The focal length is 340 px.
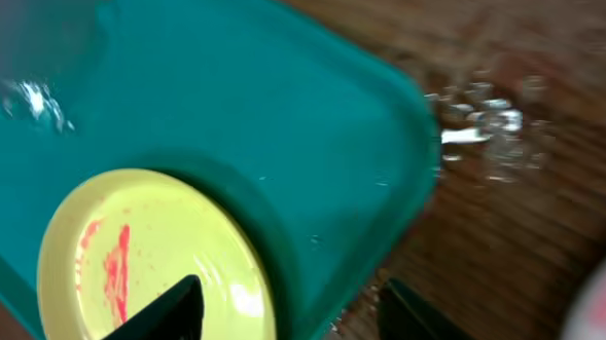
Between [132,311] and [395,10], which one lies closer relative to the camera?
[395,10]

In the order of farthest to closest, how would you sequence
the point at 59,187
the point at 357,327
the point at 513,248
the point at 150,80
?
the point at 59,187 > the point at 150,80 > the point at 357,327 > the point at 513,248

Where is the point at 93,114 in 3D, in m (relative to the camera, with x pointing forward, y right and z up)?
(0.244, -0.158, 0.042)

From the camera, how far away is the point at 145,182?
218 mm

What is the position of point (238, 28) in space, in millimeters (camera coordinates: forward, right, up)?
(205, -40, 88)

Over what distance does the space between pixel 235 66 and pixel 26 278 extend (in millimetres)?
264

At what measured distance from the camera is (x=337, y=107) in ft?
0.624

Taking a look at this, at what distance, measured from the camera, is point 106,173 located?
222 mm

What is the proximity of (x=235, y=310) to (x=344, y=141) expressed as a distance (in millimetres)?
127

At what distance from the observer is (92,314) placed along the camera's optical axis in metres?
0.250

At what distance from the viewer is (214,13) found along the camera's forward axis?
0.686ft

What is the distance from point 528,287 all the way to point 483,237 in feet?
0.103

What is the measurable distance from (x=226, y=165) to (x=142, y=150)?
0.069 m

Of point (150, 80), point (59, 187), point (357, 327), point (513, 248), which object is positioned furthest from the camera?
point (59, 187)

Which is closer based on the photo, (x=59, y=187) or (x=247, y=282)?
(x=247, y=282)

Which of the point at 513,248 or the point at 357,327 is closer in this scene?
the point at 513,248

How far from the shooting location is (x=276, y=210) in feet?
0.673

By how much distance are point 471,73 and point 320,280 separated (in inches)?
5.52

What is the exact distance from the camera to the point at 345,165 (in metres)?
0.191

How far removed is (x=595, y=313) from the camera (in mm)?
152

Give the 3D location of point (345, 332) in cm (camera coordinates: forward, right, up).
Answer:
(19.7, 2.5, -9.6)

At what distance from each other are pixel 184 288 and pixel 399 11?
0.171 meters

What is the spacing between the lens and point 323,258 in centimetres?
19.8
